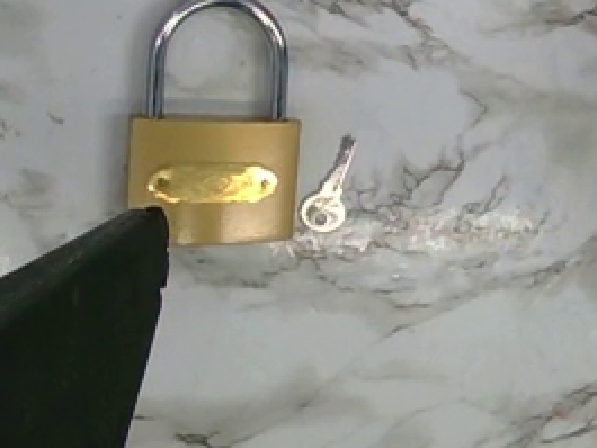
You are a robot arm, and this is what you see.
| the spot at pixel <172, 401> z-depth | 39.6 centimetres |
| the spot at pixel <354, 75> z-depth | 37.7 centimetres |
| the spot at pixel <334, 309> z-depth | 40.6 centimetres |
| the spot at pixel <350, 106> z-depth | 38.1 centimetres |
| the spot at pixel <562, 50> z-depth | 40.2 centimetres |
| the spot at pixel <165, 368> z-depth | 39.1 centimetres |
